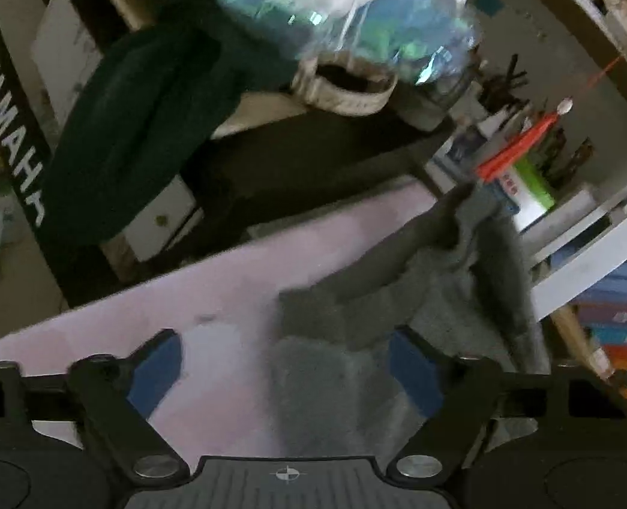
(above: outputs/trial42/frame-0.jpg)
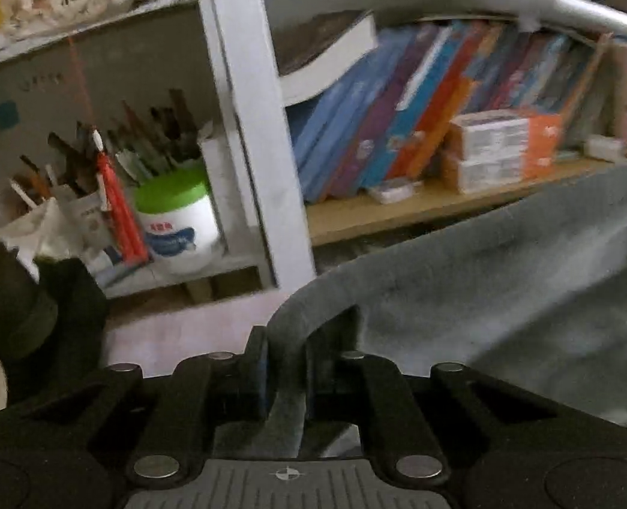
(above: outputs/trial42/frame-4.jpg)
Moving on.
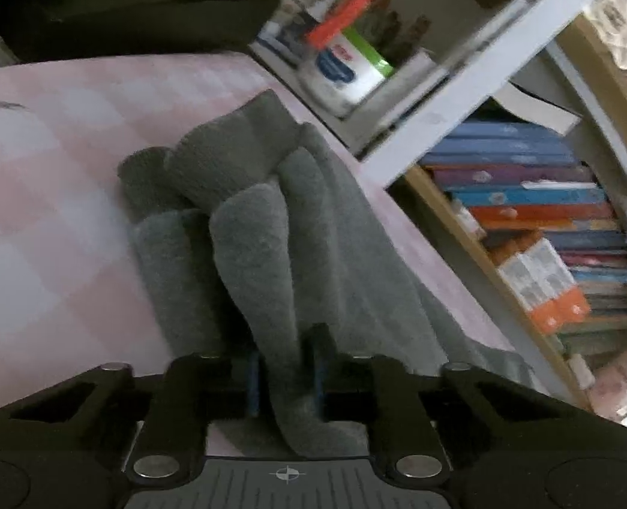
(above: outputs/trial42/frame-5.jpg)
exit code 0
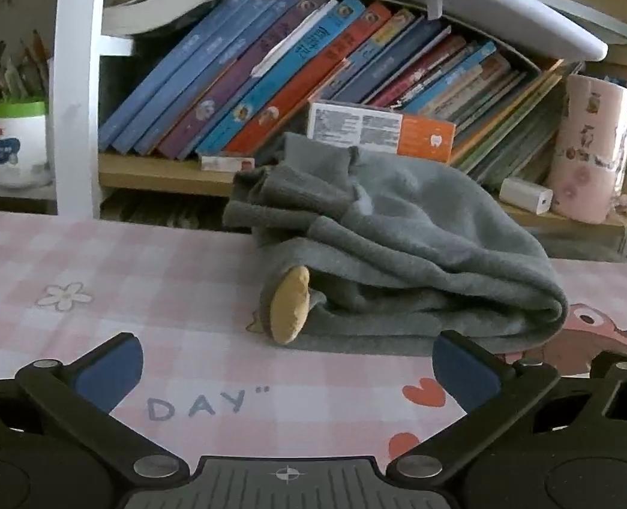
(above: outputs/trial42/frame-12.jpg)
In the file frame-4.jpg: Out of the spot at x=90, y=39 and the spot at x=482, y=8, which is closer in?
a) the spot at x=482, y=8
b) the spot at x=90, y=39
a

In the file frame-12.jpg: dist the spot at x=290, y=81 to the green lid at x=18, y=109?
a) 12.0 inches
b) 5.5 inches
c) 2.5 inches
a

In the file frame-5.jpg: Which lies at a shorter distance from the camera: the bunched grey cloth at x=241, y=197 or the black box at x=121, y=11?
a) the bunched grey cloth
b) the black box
a

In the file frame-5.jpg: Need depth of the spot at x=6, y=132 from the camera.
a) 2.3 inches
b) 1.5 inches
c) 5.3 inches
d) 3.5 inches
c

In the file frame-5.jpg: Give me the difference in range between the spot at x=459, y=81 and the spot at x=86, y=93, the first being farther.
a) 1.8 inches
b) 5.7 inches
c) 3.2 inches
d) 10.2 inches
d

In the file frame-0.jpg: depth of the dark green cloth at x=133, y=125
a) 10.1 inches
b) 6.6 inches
a

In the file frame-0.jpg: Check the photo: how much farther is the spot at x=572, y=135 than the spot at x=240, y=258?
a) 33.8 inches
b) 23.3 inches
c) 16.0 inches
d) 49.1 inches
c

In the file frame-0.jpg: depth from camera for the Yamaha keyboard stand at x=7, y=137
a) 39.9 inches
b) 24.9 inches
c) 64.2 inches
b

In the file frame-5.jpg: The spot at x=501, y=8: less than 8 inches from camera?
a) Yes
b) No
b

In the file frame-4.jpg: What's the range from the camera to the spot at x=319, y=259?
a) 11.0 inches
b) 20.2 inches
b

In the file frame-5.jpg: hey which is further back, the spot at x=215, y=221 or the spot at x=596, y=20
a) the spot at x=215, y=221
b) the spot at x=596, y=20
b

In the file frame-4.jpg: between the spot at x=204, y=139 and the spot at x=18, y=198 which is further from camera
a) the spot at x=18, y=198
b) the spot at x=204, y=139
a

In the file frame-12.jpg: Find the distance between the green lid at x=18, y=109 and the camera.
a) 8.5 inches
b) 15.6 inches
b

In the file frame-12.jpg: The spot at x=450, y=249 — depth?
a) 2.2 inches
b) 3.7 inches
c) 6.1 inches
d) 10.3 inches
d

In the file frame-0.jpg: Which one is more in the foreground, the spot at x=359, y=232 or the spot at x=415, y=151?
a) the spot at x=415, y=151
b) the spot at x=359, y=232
b

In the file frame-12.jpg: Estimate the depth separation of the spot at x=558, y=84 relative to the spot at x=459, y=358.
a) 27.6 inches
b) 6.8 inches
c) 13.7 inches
c

